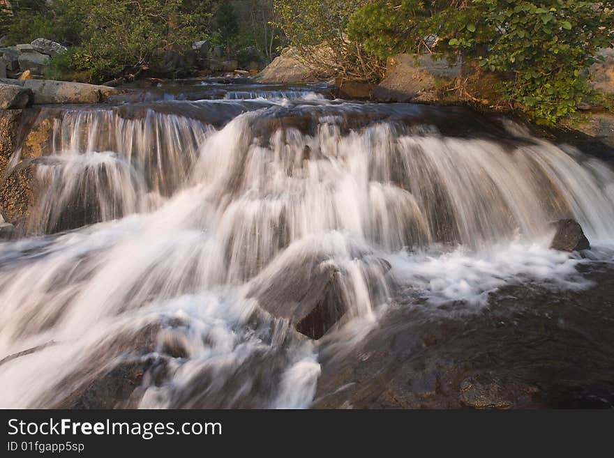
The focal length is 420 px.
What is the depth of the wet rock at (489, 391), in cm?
262.5
